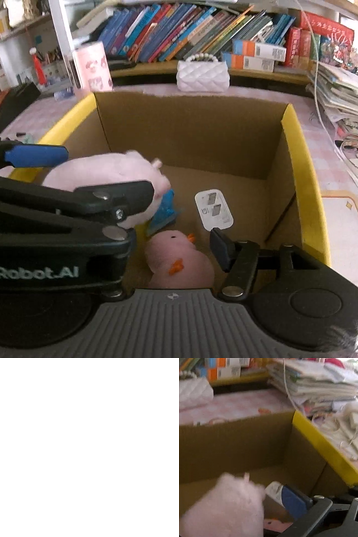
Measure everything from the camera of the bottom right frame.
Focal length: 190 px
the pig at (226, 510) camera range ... 145 mm
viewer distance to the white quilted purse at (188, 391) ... 451 mm
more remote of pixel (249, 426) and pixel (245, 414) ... Pixel (245, 414)
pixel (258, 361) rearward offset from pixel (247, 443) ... 407 mm
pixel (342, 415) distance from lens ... 548 mm
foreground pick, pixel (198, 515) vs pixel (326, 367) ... Pixel (198, 515)
